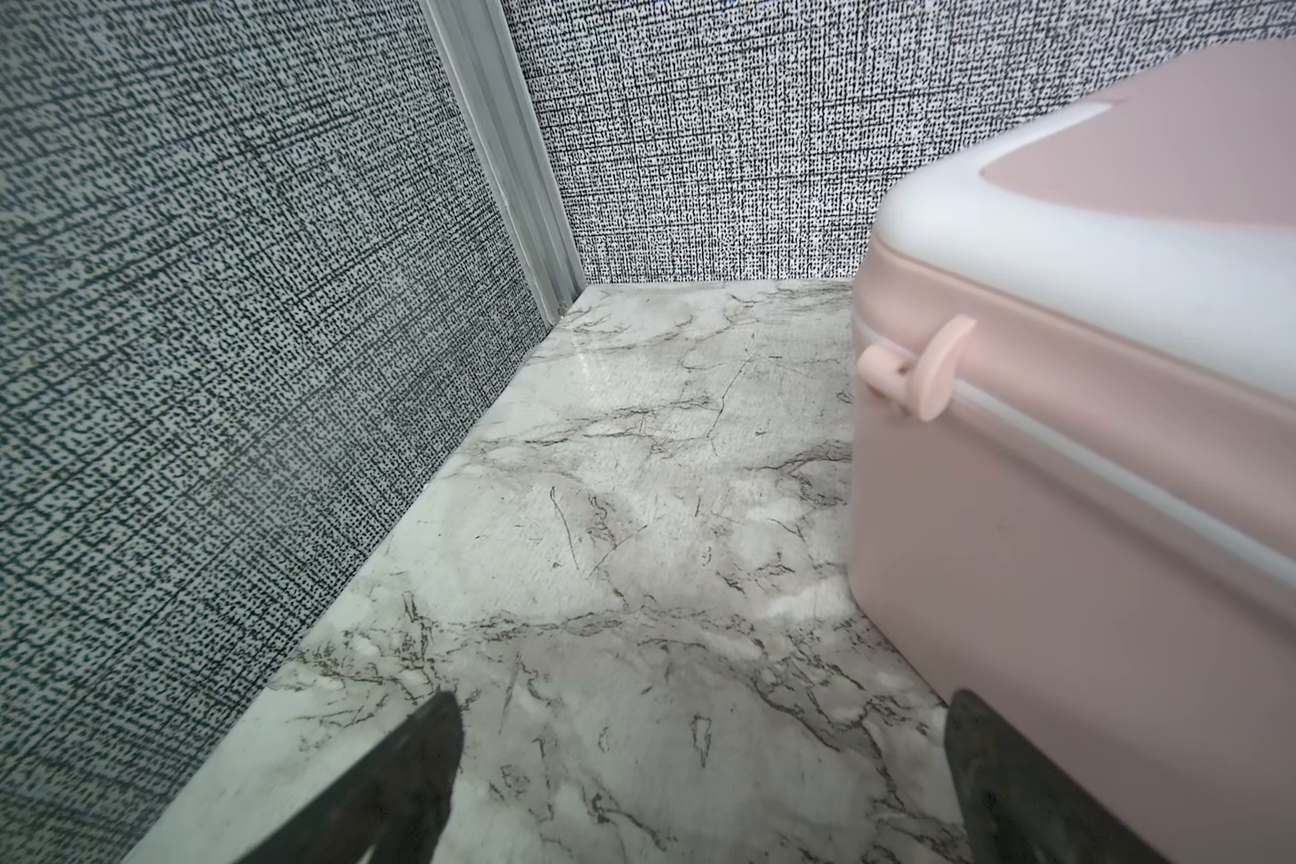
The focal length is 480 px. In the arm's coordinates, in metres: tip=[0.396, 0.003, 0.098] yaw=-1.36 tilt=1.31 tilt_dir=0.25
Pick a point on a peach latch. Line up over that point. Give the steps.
Peach latch: at (918, 385)
Spot straight below the gripper: (731, 832)
Error right in the image ≈ 0.054 m
Error up in the image ≈ 0.048 m
Image right, in the arm's axes = (cos(yaw), sin(yaw)) = (cos(-1.36), sin(-1.36)) = (0.209, -0.978)
Image up, in the arm's axes = (-sin(yaw), cos(yaw)) = (0.978, 0.209)
Move = error right × image right + error up × image up = 0.054 × (0.209, -0.978) + 0.048 × (0.978, 0.209) = (0.058, -0.043) m
New position = tip + move = (0.396, 0.003) + (0.058, -0.043) = (0.454, -0.040) m
Distance to move = √(0.058² + (-0.043)²) = 0.072 m
Already lined up (within 0.02 m)? 0.072 ≥ 0.02, so no
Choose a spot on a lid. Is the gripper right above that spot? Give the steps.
Lid: at (1168, 211)
Spot straight below the gripper: (731, 832)
Error right in the image ≈ 0.088 m
Error up in the image ≈ 0.045 m
Image right, in the arm's axes = (cos(yaw), sin(yaw)) = (cos(-1.36), sin(-1.36)) = (0.209, -0.978)
Image up, in the arm's axes = (-sin(yaw), cos(yaw)) = (0.978, 0.209)
Move = error right × image right + error up × image up = 0.088 × (0.209, -0.978) + 0.045 × (0.978, 0.209) = (0.062, -0.077) m
New position = tip + move = (0.396, 0.003) + (0.062, -0.077) = (0.458, -0.074) m
Distance to move = √(0.062² + (-0.077)²) = 0.099 m
Lined up (within 0.02 m)? 0.099 ≥ 0.02, so no
